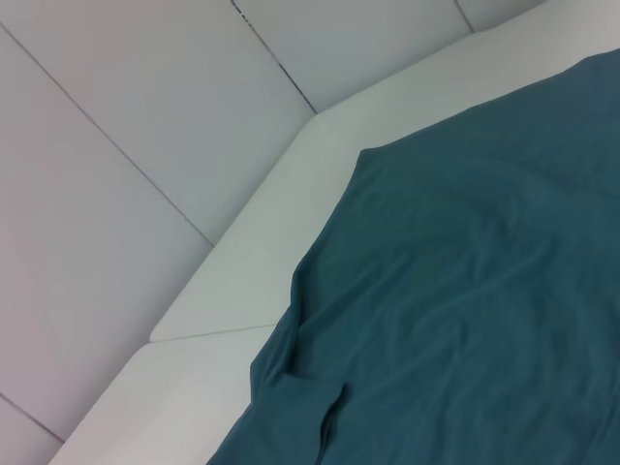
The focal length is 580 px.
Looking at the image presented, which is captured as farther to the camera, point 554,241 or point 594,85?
point 594,85

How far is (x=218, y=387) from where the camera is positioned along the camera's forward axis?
2.092 feet

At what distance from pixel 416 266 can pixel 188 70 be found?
706mm

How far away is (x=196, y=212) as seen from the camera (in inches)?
41.43

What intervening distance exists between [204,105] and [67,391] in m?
0.547

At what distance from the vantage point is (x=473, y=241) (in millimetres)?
529

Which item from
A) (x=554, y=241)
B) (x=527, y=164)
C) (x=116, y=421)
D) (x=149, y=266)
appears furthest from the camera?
(x=149, y=266)

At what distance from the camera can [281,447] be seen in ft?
1.567

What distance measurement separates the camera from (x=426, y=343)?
466 mm

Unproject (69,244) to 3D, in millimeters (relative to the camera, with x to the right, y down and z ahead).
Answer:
(-372, 14, 897)

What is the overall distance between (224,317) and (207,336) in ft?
0.106

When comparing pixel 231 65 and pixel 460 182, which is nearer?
pixel 460 182

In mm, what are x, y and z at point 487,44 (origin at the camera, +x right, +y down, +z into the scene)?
(258, -287, 888)

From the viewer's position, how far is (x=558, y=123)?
0.587 metres

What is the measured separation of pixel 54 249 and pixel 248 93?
19.17 inches

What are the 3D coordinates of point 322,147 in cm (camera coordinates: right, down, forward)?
(1.2, -15.6, 104.0)

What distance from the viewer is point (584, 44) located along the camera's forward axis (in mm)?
681

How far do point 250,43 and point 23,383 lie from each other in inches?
29.37

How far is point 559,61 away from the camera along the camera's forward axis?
68.8cm

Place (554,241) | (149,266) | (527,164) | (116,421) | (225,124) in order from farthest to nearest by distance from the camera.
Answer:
(225,124) → (149,266) → (116,421) → (527,164) → (554,241)

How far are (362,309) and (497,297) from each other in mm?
144

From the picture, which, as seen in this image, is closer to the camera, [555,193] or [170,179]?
[555,193]

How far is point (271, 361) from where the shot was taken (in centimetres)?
57.4
